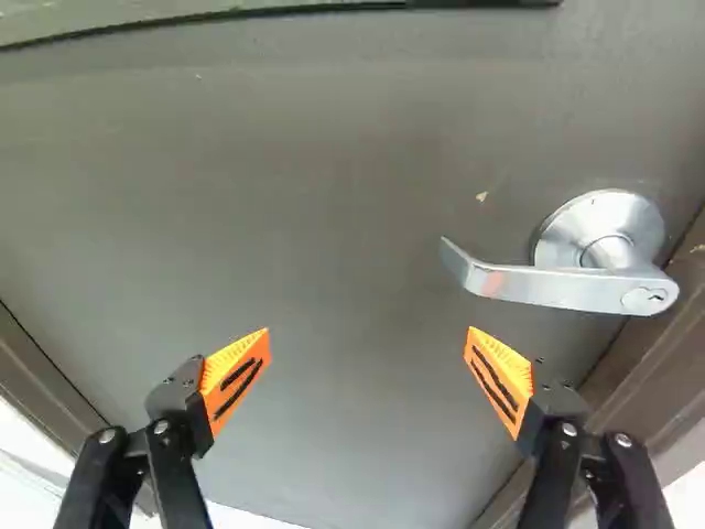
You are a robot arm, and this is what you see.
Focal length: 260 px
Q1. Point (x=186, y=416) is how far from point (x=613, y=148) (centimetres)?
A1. 29.5 centimetres

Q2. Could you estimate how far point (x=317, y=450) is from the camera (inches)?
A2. 18.9 inches

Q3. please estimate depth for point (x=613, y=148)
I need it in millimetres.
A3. 177 millimetres

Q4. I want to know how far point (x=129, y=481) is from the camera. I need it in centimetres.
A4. 10.1 centimetres

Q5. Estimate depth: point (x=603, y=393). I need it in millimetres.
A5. 265 millimetres

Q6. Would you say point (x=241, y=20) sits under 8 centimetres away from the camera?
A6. no

